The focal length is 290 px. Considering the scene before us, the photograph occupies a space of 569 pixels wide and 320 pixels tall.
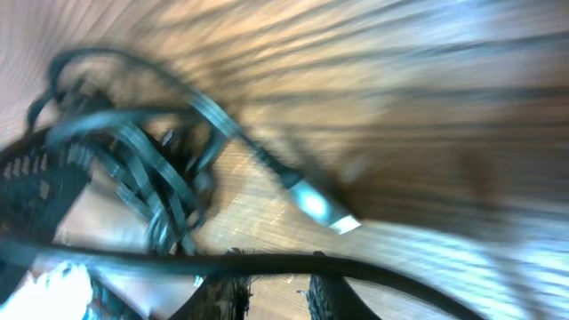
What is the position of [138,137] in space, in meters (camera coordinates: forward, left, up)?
(0.139, 0.070, 0.010)

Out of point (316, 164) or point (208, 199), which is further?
point (208, 199)

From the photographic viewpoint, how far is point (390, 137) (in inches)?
3.10

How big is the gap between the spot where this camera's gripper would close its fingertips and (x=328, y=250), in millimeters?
31

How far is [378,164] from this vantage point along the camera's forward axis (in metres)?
0.085

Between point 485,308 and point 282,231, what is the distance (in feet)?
0.253

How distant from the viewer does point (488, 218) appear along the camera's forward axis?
0.073 meters

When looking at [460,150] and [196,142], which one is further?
[196,142]

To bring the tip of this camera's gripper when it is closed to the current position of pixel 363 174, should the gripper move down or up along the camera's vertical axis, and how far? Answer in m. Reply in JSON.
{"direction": "up", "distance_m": 0.030}

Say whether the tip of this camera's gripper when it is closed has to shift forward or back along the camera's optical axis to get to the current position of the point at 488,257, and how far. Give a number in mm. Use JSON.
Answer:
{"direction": "back", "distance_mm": 17}

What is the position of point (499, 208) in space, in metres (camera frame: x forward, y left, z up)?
(0.070, -0.053, -0.012)

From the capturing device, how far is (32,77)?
26.0cm

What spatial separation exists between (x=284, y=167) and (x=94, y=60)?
13.6 centimetres

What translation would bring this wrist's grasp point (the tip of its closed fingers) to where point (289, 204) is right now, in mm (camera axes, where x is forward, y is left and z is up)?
(25, -3, 16)

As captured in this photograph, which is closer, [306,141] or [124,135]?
[306,141]

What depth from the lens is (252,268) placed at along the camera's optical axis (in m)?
0.083

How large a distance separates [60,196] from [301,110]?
0.470 feet

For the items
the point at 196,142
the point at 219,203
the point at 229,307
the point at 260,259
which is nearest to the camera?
the point at 229,307

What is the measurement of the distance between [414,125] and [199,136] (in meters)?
0.091

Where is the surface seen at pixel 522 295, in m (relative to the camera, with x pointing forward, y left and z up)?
(0.077, -0.065, -0.037)

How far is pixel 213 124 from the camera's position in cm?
12.3

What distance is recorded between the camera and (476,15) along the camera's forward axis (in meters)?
0.056

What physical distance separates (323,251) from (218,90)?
0.078 meters

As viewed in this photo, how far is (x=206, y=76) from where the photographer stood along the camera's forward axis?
11.3 centimetres

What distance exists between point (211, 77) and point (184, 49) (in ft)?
0.053

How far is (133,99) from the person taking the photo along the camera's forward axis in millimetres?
157

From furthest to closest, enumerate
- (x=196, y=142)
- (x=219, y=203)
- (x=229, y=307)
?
(x=219, y=203) → (x=196, y=142) → (x=229, y=307)
